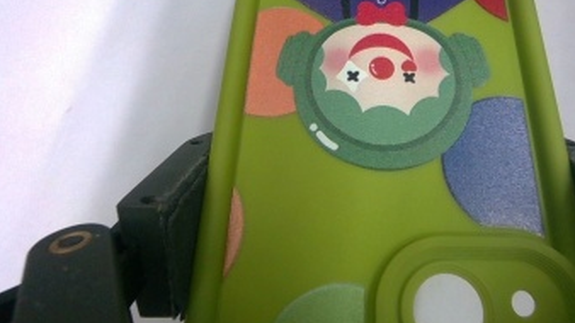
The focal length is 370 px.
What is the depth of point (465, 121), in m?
0.075
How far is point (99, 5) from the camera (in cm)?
17.5
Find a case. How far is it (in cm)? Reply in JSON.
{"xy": [375, 179], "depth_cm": 7.1}
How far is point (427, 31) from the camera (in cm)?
8.2
